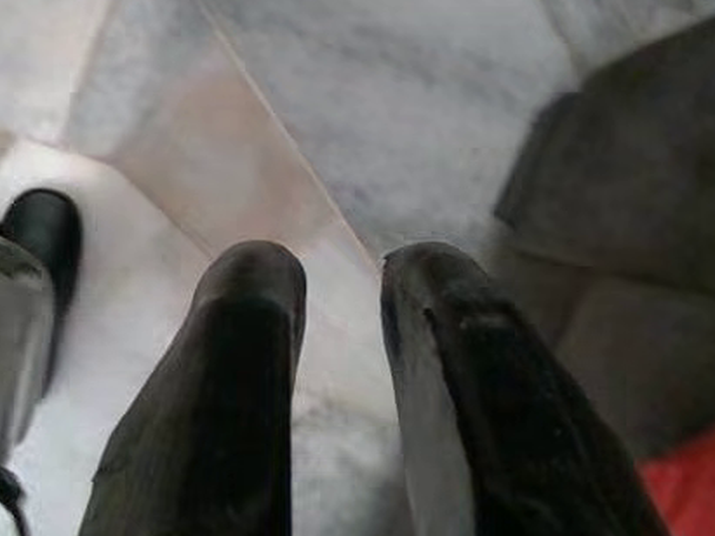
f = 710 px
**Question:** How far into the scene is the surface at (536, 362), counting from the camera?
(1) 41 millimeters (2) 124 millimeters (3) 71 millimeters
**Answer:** 3

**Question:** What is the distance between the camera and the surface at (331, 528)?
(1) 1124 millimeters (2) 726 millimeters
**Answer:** 2

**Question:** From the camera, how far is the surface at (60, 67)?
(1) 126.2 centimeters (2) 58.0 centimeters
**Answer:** 2

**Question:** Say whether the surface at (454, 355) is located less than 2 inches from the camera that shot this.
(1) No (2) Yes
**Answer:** 1

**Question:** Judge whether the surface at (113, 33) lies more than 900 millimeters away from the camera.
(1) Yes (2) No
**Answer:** 2

